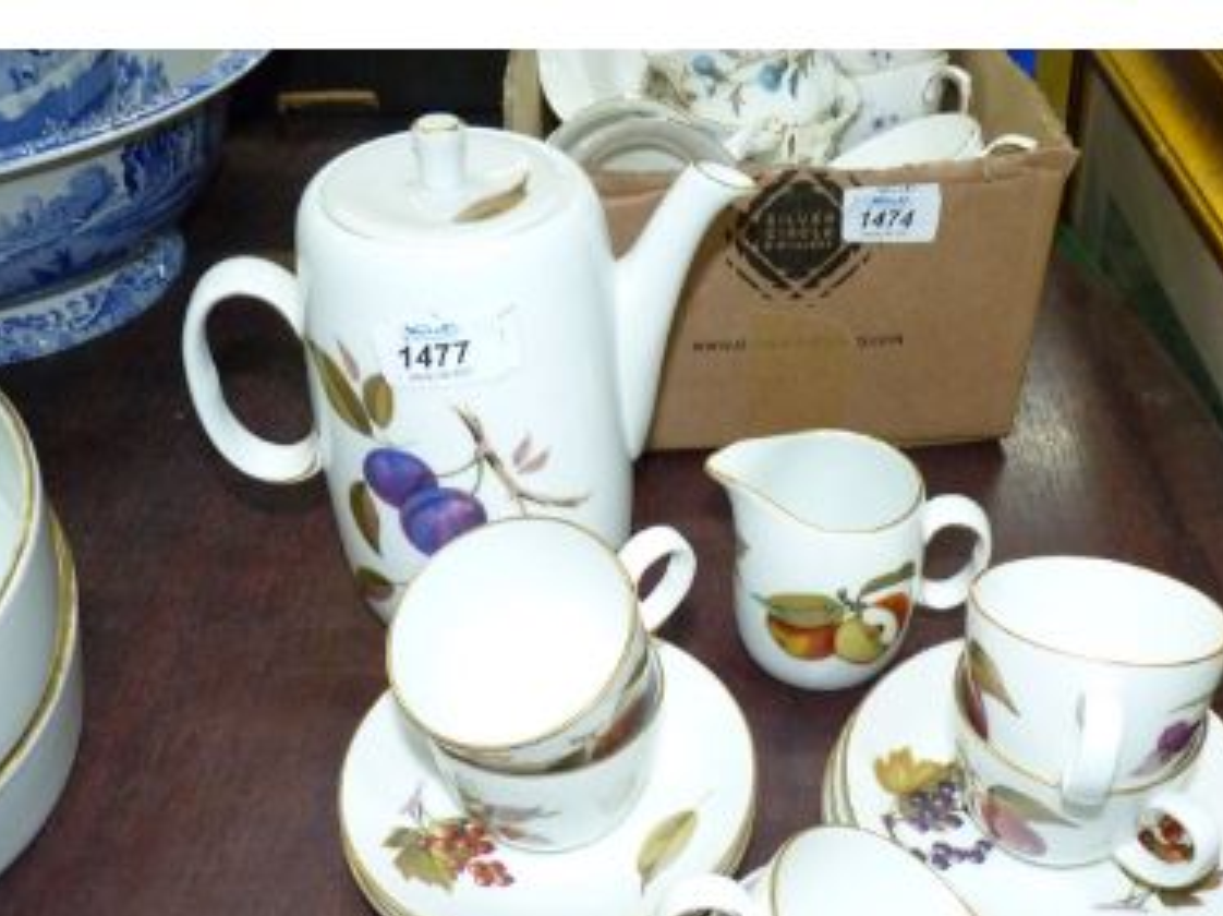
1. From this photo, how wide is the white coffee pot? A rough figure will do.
about 226 mm
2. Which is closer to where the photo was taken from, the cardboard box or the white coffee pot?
the white coffee pot
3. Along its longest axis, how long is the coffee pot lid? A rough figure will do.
about 99 mm
